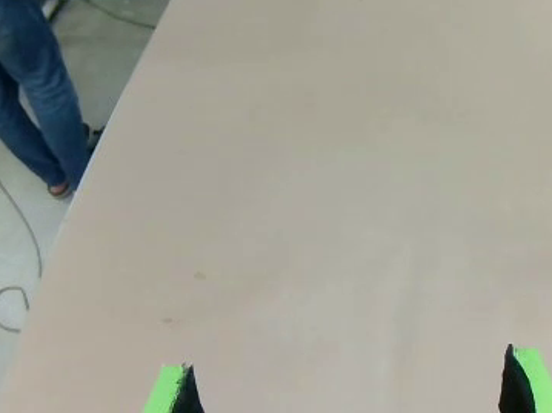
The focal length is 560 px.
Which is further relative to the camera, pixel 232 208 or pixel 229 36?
pixel 229 36

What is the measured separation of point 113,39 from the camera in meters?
2.224

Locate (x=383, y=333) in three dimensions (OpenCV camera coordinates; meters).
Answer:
(0.106, 0.126, 0.534)

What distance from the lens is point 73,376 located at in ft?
1.807

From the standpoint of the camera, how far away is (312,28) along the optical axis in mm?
742

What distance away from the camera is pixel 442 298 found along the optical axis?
542 mm

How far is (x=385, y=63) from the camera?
2.290ft

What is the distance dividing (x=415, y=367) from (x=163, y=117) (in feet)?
1.417

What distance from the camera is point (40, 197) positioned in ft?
5.935

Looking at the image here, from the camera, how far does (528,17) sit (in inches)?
28.07

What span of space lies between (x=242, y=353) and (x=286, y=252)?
0.387ft

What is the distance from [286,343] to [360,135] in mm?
259

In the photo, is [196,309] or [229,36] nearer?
[196,309]

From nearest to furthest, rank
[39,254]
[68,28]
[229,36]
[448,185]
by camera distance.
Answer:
[448,185]
[229,36]
[39,254]
[68,28]

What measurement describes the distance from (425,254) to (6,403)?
486mm

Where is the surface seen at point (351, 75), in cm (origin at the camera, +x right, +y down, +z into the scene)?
(9.6, -16.7, 69.4)

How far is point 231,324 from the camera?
22.02 inches

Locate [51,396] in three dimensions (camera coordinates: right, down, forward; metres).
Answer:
(-0.242, 0.204, 0.543)

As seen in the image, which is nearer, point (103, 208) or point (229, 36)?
point (103, 208)

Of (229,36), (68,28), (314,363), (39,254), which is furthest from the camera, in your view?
(68,28)

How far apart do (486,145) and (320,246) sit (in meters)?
0.234

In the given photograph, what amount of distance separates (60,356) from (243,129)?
34.2 centimetres

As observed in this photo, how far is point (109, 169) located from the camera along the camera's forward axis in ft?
2.208
